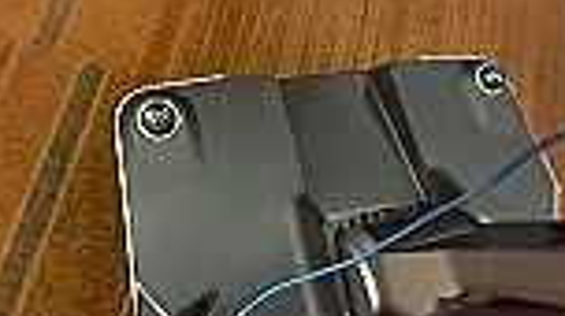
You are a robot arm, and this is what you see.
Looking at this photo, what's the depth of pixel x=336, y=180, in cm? It's about 48.2 centimeters away.
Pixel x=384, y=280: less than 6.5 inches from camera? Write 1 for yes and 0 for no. 0
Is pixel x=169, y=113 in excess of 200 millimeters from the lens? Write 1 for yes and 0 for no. 1
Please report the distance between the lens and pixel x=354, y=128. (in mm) It's 521 millimeters away.
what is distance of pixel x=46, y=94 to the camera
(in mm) It's roughly 655 millimeters from the lens.
